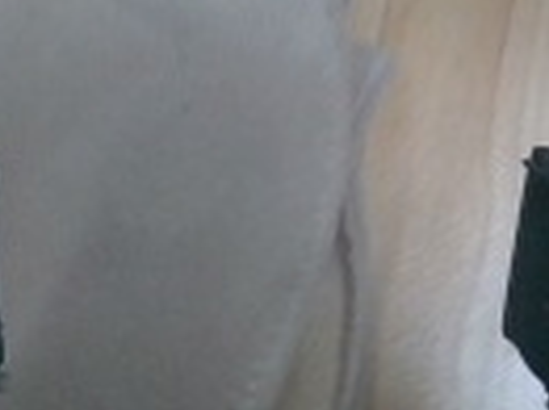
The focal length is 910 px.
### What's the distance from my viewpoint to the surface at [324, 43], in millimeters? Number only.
148

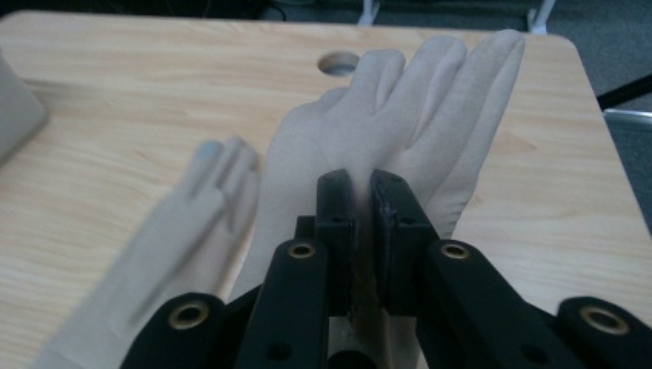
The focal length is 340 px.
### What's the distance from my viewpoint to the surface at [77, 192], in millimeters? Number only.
286

